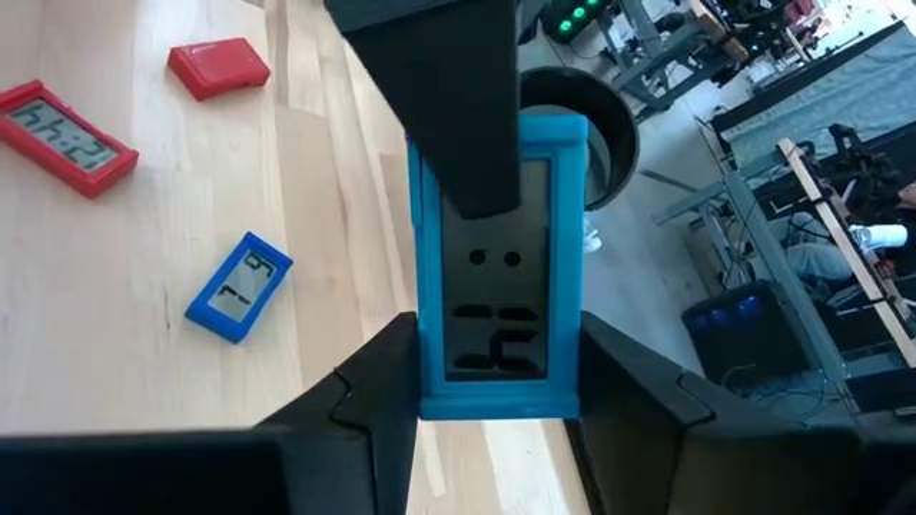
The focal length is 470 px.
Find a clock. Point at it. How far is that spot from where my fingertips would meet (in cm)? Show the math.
Where the fingertips would meet: at (501, 334), depth ≈ 10.9 cm
Clock: at (46, 130), depth ≈ 25.1 cm
Ahead = object depth - fingertip depth = 25.1 - 10.9 = 14.2 cm
Right of the fingertips ≈ -23.5 cm
Down from the fingertips ≈ -8.7 cm
Distance = √(ahead² + right² + down²) = √(14.2² + (-23.5)² + (-8.7)²) = 28.8 cm
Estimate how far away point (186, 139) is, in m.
0.313
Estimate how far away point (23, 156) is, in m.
0.249
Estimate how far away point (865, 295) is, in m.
2.238
